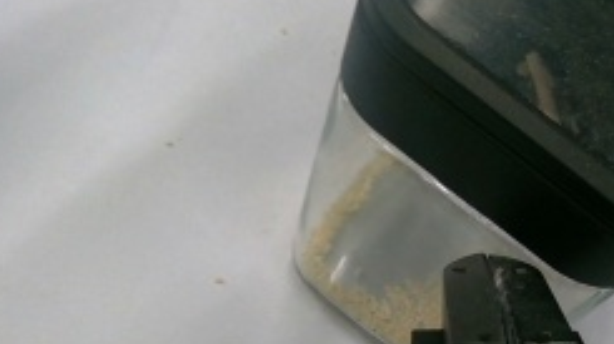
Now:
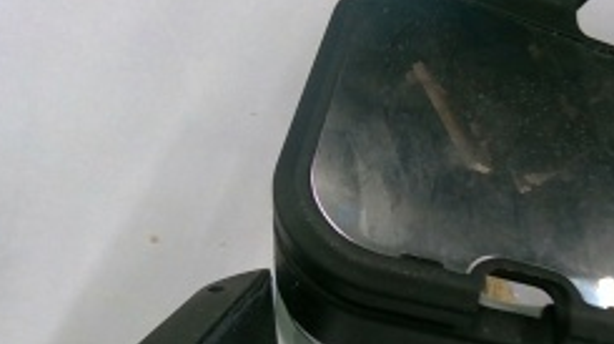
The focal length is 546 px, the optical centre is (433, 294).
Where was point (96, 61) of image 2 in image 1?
out of view
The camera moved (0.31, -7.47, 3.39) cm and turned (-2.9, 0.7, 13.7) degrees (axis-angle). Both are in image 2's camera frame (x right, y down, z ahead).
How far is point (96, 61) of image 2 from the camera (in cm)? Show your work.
Same point in image 1: out of view, so can't triangulate
Estimated depth ~ 19.0 cm
